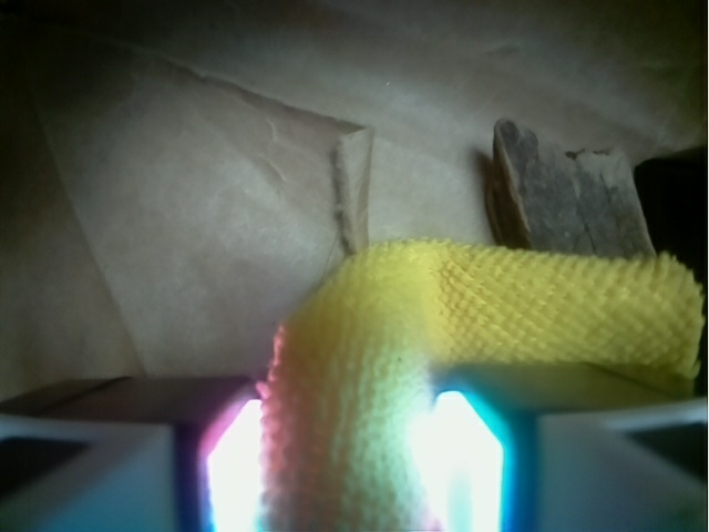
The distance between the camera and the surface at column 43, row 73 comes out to 69 mm.
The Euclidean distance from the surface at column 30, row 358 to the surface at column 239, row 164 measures 58 mm.
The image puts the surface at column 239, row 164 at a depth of 73 mm.
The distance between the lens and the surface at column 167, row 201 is 72 mm.
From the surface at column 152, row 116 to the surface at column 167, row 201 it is 18 mm.
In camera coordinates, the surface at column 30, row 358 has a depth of 69 mm.
